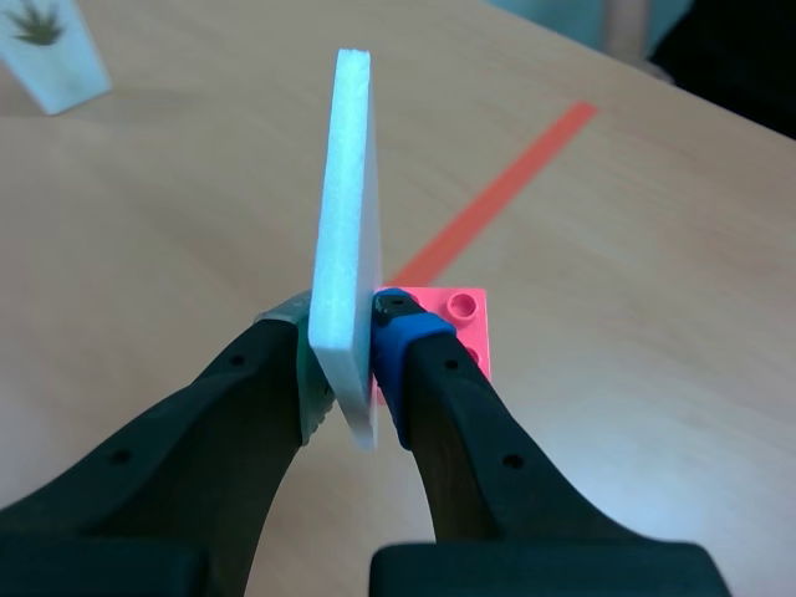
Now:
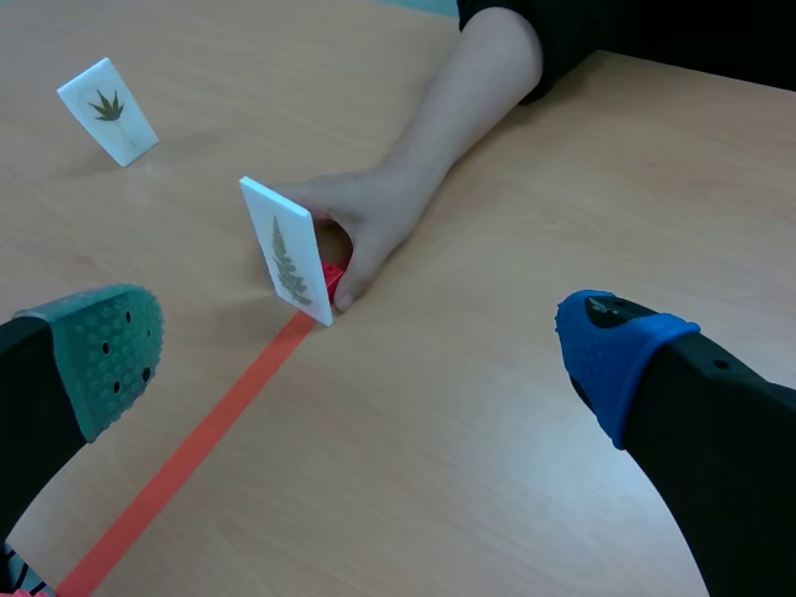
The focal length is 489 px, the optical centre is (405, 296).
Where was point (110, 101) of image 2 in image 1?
[41, 16]
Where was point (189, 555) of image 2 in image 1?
out of view
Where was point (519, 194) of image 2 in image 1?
[596, 271]
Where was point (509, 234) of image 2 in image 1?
[582, 329]
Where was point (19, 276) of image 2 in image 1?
out of view
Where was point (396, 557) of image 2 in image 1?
out of view
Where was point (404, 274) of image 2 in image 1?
hidden
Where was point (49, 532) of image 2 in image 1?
out of view
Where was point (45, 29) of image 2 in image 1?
out of view
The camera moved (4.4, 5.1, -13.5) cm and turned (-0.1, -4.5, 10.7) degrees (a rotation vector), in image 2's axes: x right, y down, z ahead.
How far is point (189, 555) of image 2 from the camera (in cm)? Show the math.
In image 1: out of view, so can't triangulate
Depth by eye ≈ 29.2 cm
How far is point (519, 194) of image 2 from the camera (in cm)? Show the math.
In image 1: (596, 271)
Lens distortion: small
With the camera's turn undone = (596, 271) rotated by (0.1, 4.5, -10.7) degrees = (633, 229)
Parallax in x = 633 - 519 = 114 px
Pixels from centre = 633 - 405 = 228 px
Depth = (focal length * move right - pixels from centre * move ahead) / parallax = (489 * 4.4 - 228 * (-13.5)) / 114 = (2151.6 - (-3078)) / 114 = 5229.6 / 114 = 45.9 cm
